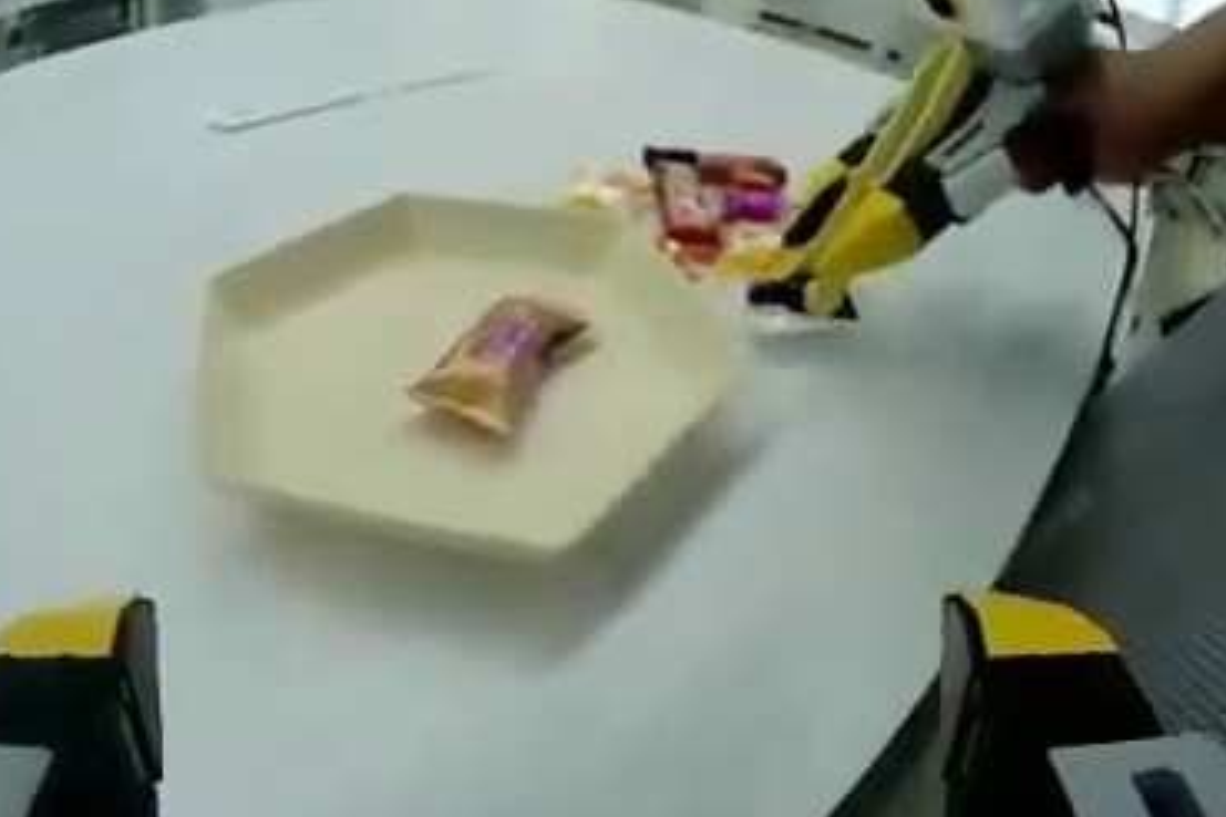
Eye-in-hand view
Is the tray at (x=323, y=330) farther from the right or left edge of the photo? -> Right.
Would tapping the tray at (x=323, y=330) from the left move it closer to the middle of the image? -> Yes.
